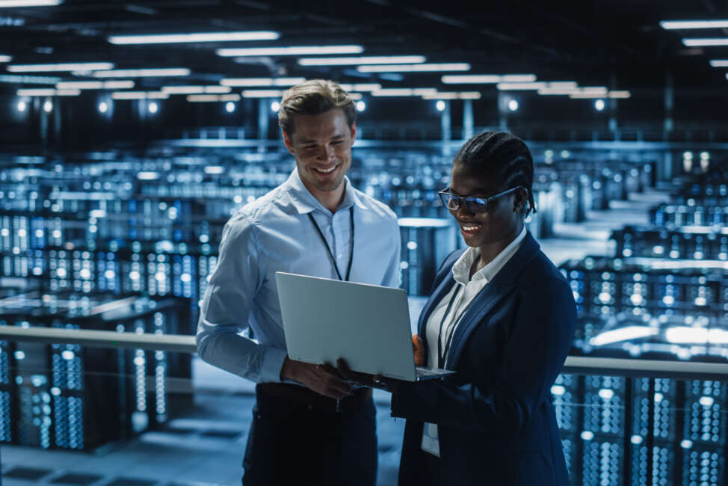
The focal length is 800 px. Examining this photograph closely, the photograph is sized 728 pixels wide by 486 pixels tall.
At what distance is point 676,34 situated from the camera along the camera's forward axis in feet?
65.7

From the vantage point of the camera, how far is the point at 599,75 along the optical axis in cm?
3409

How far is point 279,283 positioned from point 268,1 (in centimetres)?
1041

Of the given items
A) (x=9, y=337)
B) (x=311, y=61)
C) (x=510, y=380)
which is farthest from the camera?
(x=311, y=61)

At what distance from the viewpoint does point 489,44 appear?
19.1m

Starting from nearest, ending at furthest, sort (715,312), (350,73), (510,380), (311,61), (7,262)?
(510,380) < (715,312) < (7,262) < (311,61) < (350,73)

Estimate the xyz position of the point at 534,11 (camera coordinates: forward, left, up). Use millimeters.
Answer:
(13305, -2820, 3836)

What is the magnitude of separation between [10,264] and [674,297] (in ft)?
27.4

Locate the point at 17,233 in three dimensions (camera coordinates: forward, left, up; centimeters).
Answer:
(1190, 514, 14)

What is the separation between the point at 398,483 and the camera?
1731mm

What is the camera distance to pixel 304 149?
1.88 meters

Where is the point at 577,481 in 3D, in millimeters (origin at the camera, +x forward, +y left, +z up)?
(2543, -676, -755)

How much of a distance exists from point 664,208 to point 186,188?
31.0 feet

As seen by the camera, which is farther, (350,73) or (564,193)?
(350,73)

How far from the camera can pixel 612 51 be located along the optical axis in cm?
2112

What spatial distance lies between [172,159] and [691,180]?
690 inches

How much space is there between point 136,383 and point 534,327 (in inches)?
82.5

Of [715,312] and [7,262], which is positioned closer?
[715,312]

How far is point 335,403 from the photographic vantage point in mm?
1930

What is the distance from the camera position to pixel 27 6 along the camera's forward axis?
10.6 m

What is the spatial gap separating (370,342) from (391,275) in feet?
1.96

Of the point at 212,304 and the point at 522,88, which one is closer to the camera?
the point at 212,304

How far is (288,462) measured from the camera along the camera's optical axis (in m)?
1.96
